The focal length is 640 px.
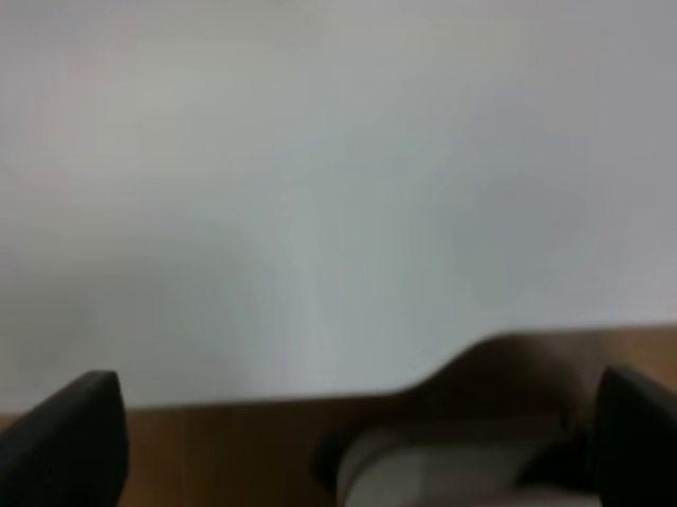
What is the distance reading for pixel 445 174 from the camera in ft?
0.757

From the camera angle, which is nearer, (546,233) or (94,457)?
(94,457)

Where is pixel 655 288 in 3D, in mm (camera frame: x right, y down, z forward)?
(113, 11, 235)

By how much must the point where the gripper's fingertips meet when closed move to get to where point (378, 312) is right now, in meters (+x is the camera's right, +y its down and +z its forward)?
(0.009, -0.011, 0.102)

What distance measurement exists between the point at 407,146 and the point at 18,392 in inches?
6.14

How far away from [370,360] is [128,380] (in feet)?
0.269

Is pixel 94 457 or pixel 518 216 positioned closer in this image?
pixel 94 457

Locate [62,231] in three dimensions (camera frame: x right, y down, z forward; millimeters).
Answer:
(-95, -9, 218)

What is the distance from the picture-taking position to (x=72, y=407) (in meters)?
0.103

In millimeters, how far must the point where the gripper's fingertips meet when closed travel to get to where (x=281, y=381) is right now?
101

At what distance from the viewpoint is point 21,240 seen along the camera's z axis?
0.217 metres

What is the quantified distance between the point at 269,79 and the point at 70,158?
7.3 cm

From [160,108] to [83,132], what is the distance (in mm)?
27

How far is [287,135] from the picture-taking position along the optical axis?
0.742 feet

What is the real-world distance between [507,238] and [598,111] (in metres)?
0.058

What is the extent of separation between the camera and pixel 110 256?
0.718ft

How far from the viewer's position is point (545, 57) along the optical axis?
236 mm

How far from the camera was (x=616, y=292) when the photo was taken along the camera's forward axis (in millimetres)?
233

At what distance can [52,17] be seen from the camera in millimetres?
221

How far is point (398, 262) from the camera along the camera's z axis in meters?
0.227

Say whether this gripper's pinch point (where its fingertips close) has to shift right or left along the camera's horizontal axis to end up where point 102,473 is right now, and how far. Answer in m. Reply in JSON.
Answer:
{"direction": "left", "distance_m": 0.045}

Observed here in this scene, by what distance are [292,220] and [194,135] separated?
4.5cm

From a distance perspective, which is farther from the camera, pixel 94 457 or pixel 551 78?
pixel 551 78

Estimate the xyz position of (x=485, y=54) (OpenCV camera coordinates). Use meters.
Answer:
(0.051, -0.074, 0.234)

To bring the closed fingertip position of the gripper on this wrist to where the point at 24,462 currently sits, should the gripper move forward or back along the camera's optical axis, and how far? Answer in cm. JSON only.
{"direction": "back", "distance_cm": 3.5}
